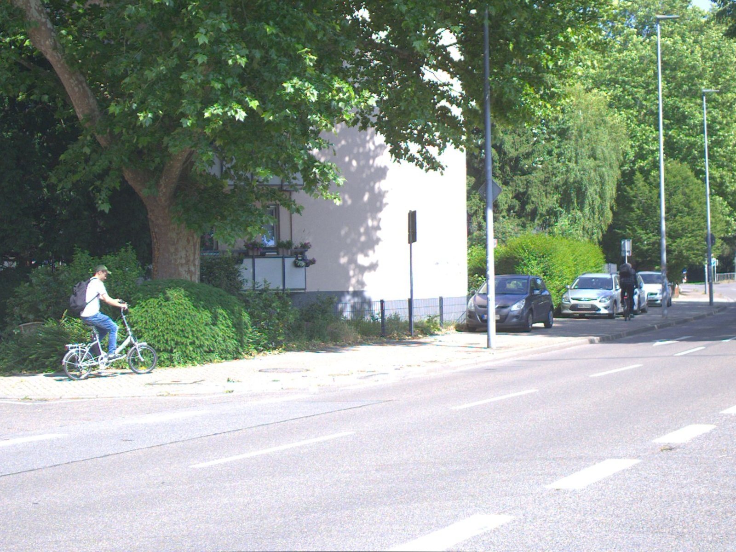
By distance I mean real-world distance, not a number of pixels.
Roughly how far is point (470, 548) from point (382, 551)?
1.58ft

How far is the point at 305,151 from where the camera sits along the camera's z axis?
26.6 metres

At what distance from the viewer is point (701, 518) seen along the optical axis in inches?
372

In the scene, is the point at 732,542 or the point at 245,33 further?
the point at 245,33

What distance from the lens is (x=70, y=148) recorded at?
3479 cm

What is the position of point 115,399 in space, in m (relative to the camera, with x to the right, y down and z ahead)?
(-3.50, 1.70, 21.78)

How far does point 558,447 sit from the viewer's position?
13586mm

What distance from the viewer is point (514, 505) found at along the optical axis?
10055mm

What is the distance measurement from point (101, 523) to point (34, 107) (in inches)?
991

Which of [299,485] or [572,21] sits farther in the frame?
[572,21]

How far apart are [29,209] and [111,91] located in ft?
12.8

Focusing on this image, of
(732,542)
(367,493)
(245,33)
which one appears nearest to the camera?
(732,542)

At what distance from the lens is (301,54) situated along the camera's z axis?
2721 cm

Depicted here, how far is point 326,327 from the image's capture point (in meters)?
34.0

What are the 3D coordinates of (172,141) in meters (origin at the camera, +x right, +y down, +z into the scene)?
(-3.62, -2.47, 29.16)

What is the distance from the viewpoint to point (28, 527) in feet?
32.3

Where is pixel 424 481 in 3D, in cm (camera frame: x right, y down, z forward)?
(41, 148, 1142)

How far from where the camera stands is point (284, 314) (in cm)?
3009

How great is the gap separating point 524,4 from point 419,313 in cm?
1599

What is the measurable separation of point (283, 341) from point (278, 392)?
8045mm

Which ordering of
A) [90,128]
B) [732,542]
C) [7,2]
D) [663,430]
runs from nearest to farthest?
[732,542], [663,430], [7,2], [90,128]

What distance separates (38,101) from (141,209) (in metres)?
3.29
